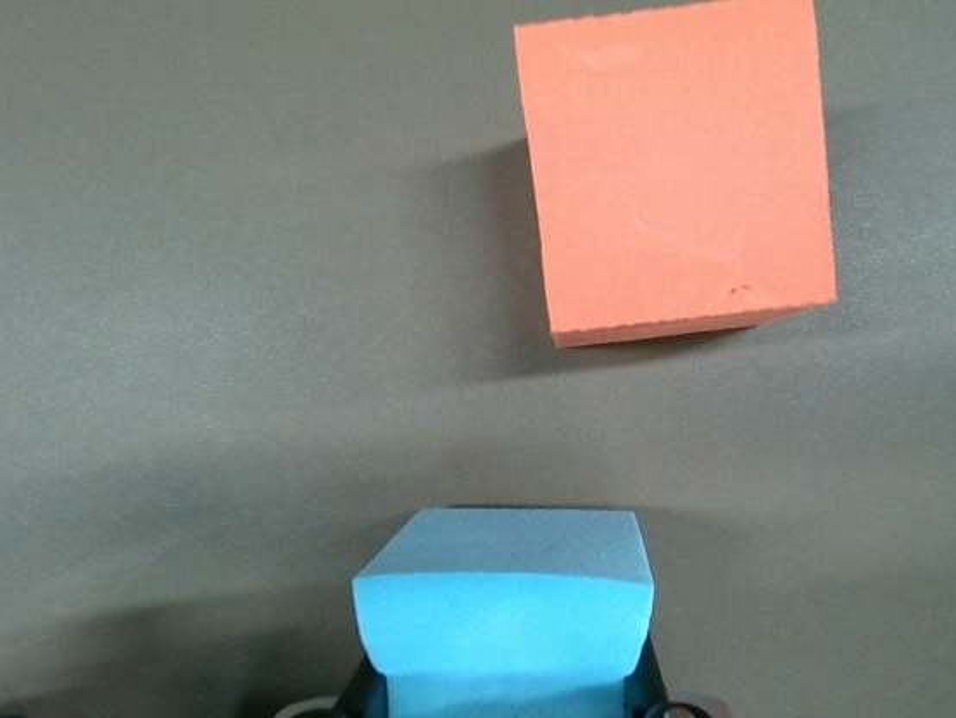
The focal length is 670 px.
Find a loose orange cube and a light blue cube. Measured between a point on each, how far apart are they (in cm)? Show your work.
Loose orange cube: pixel (677, 170), depth ≈ 13.3 cm
Light blue cube: pixel (503, 596), depth ≈ 13.2 cm
Difference in the image plane ≈ 9.2 cm
Depth difference = 13.3 - 13.2 = 0.1 cm
Total distance = √(difference in the image plane² + depth difference²) = √(9.2² + 0.1²) = 9.2 cm
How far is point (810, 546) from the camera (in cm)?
19.6
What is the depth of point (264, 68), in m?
0.193
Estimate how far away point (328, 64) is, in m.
0.192
